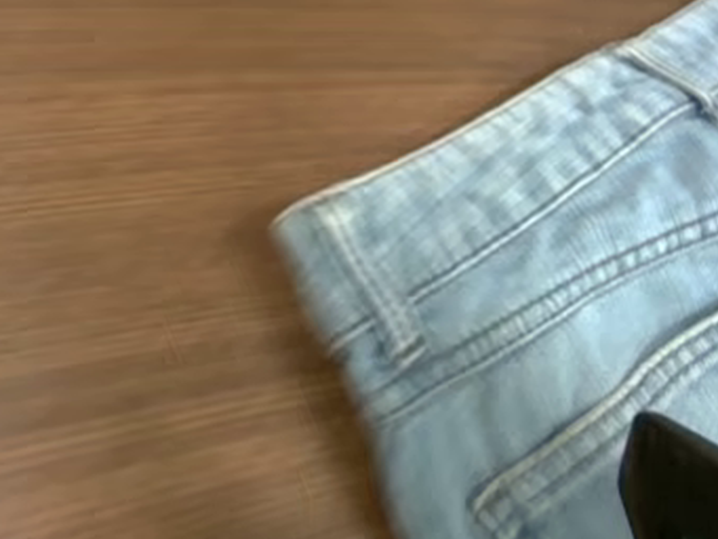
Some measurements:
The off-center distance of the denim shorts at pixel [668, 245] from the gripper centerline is 5.3 inches to the right.
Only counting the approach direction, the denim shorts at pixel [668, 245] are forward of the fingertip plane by 5.8 inches.
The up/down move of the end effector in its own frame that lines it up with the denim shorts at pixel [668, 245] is 2.0 inches down.
